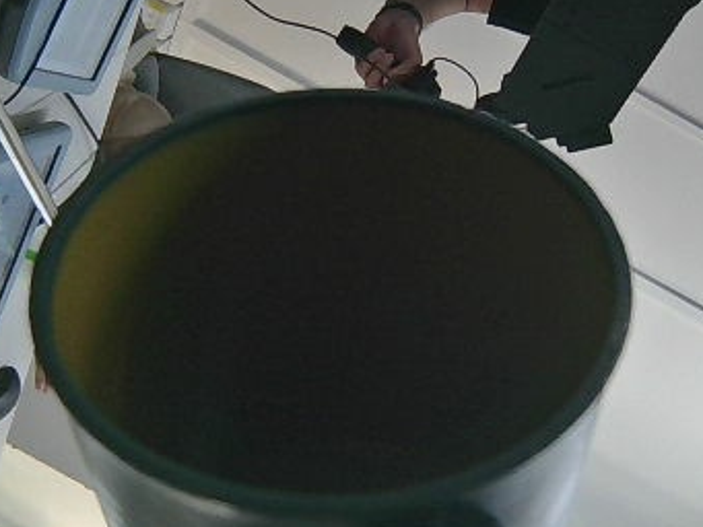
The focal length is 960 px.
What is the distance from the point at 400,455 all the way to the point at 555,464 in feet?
0.269

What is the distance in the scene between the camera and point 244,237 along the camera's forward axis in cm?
16.2

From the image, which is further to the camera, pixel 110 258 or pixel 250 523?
pixel 110 258

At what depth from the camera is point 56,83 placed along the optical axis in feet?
3.186

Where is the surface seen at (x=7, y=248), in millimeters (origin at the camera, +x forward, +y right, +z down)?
(1091, -383, -17)

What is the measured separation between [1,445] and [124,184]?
1.614m

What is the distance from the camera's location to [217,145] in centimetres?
14.9

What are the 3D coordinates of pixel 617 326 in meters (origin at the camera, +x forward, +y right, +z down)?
(0.125, 0.035, 0.008)

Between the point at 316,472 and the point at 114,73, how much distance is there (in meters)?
1.051

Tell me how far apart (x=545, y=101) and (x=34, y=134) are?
535 millimetres

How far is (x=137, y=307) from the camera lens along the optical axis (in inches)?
6.01

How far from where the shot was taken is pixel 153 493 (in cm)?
10.4

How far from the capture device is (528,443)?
0.107 m

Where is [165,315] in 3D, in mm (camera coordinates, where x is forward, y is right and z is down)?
(160, -30, 9)

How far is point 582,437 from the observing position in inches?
4.56

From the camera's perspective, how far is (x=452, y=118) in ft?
0.480

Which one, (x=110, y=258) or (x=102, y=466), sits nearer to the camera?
(x=102, y=466)

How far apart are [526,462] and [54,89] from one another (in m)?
0.946

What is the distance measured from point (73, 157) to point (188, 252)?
43.69 inches

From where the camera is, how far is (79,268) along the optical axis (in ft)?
0.444
